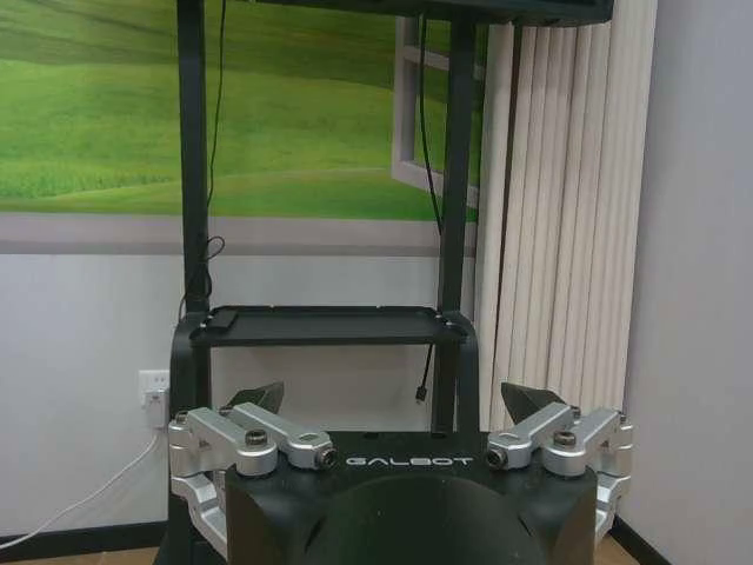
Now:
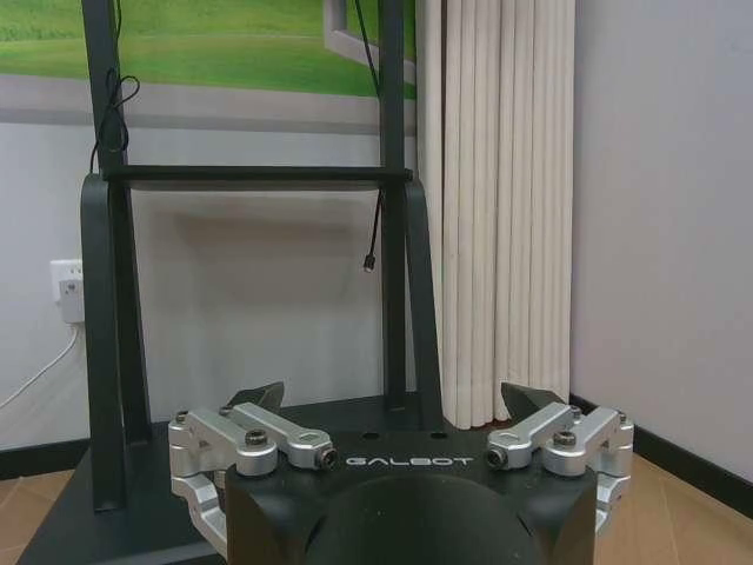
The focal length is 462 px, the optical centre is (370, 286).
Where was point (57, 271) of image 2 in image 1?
[144, 380]
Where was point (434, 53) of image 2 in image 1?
[497, 192]
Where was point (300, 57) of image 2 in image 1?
[368, 187]
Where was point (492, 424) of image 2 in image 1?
hidden
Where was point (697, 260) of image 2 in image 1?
out of view
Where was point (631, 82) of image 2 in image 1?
[698, 230]
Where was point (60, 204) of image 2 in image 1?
[151, 322]
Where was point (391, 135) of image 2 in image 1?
[450, 274]
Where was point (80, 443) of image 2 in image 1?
[157, 524]
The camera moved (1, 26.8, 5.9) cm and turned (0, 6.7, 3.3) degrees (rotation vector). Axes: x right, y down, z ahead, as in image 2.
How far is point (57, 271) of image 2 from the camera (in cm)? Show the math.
Match in image 1: (144, 380)
Lens distortion: small
With the camera's turn undone = (144, 380) rotated by (0, -6.7, -3.3) degrees = (79, 402)
Parallax in y = 402 - 271 = 131 px
Pixels from centre = 402 - 286 = 116 px
Depth = (focal length × move down - pixels from centre × move ahead) / parallax = (462 × 26.8 - 116 × 5.9) / 131 = (12381.6 - 684.4) / 131 = 11697.2 / 131 = 89.3 cm
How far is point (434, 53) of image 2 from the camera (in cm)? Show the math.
Match in image 1: (497, 192)
Lens distortion: small
With the camera's turn undone = (497, 192) rotated by (0, -6.7, -3.3) degrees = (435, 189)
Parallax in y = 189 - 53 = 136 px
Pixels from centre = 189 - 286 = -97 px
Depth = (focal length × move down - pixels from centre × move ahead) / parallax = (462 × 26.8 - (-97) × 5.9) / 136 = (12381.6 - (-572.3)) / 136 = 12953.9 / 136 = 95.2 cm
